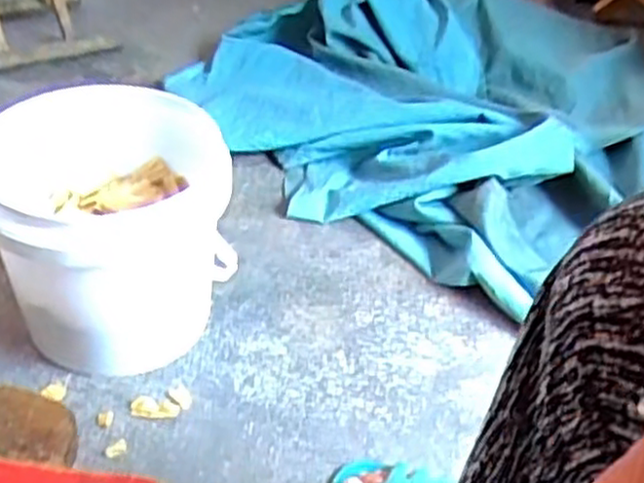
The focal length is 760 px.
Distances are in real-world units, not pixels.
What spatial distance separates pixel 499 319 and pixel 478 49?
25.09 inches

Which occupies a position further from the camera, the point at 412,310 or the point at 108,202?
the point at 412,310

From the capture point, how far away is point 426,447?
78.0cm

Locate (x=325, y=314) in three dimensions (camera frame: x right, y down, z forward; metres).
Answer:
(0.005, 0.087, 0.912)

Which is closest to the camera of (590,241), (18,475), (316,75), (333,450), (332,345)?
(18,475)

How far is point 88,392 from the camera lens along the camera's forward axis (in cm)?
78.3

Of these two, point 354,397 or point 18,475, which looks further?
point 354,397

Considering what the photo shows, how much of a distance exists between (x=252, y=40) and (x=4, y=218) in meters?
0.696

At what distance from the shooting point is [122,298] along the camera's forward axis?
78.2 cm

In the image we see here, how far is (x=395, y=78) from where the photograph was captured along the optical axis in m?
1.217

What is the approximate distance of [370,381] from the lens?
0.837 meters

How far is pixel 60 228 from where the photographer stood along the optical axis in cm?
64.6

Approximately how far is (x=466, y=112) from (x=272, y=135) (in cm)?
27.5

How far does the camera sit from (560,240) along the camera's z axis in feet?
3.503

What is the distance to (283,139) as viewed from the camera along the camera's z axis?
3.592 feet

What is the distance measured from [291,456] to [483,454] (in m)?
0.304

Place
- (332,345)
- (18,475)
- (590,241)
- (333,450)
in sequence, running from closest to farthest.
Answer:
1. (18,475)
2. (590,241)
3. (333,450)
4. (332,345)

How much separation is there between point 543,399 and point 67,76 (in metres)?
1.047

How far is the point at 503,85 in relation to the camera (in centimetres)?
136.2

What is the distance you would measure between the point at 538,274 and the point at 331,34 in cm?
52.0

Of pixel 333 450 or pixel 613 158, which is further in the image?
pixel 613 158

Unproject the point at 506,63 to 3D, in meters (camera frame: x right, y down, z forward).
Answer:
(0.331, -0.320, 1.384)

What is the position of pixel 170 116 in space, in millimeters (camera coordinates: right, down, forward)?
(-163, -135, 813)
